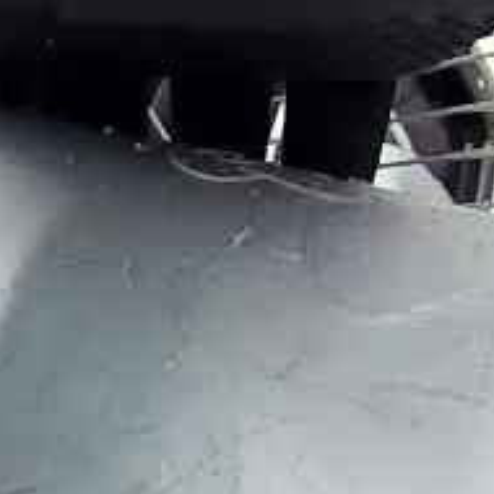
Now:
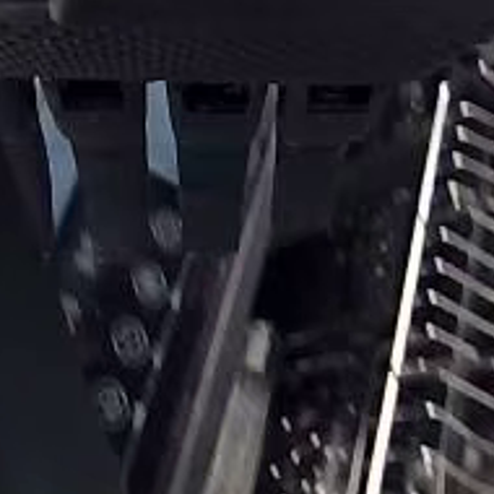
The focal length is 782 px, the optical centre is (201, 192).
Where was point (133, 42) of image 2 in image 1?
on the gripper
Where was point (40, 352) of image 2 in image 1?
on the gripper
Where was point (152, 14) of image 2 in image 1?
on the gripper
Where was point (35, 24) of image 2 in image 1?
on the gripper
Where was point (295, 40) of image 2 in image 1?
on the gripper
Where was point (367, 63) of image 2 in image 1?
on the gripper
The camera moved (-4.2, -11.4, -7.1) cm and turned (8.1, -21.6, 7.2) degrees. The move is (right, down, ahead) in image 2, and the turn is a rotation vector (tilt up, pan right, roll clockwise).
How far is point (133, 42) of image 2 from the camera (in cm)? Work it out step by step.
Match in image 1: it moves with the camera, so can't triangulate
Estimated depth ≈ 8.0 cm
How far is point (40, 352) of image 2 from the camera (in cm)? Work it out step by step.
Match in image 1: it moves with the camera, so can't triangulate
Estimated depth ≈ 7.1 cm
